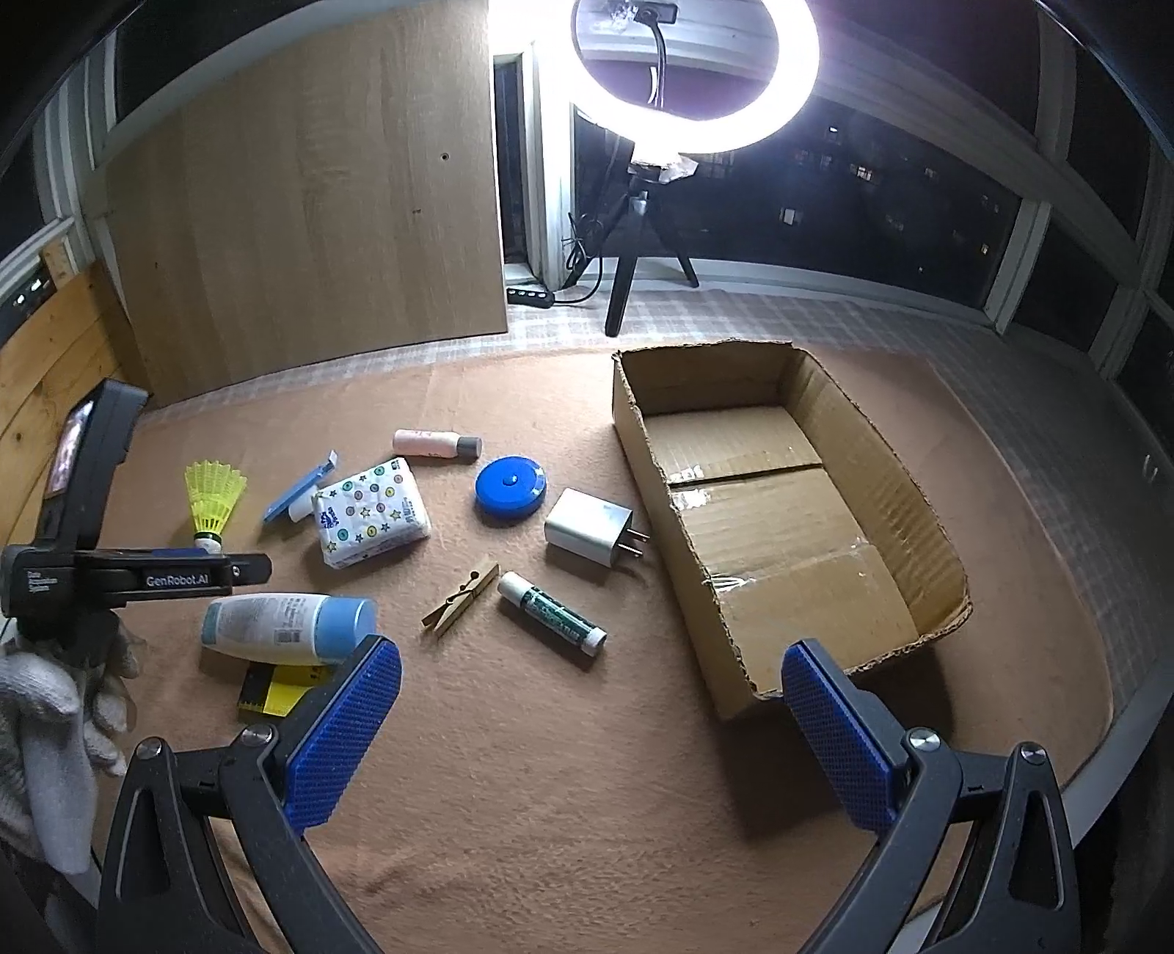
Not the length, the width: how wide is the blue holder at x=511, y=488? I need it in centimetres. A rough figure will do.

I'd estimate 5 centimetres.

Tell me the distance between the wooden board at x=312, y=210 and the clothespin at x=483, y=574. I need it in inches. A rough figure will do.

Estimated: 17 inches.

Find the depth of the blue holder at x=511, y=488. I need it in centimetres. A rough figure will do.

Roughly 31 centimetres.

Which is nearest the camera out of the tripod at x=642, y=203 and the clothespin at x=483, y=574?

Going with the clothespin.

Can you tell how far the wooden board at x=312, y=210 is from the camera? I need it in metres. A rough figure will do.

The camera is 0.33 metres from the wooden board at x=312, y=210.

